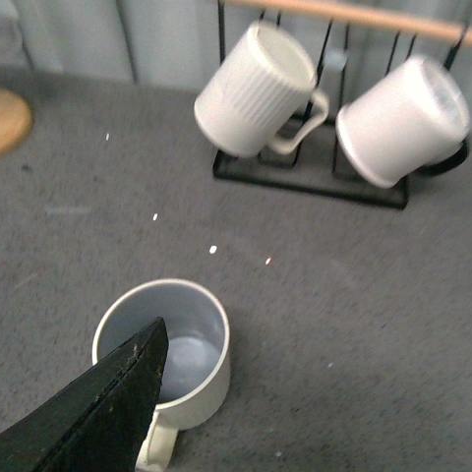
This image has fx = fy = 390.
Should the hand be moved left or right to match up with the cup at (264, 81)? left
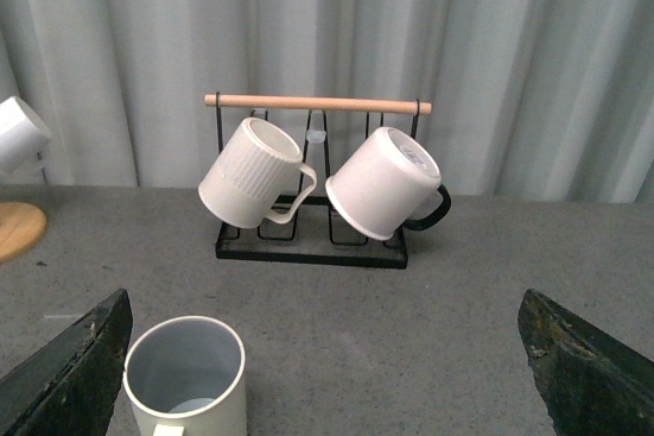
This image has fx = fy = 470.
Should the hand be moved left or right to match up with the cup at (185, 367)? left
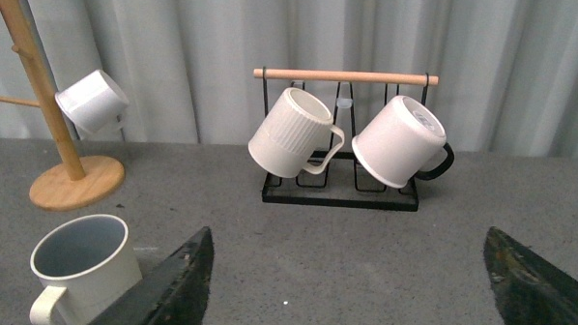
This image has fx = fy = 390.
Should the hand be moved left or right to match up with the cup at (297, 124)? left
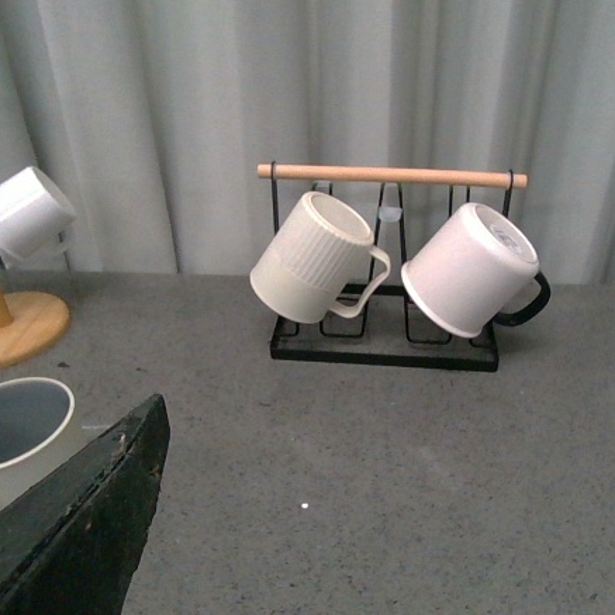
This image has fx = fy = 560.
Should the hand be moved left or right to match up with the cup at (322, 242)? left
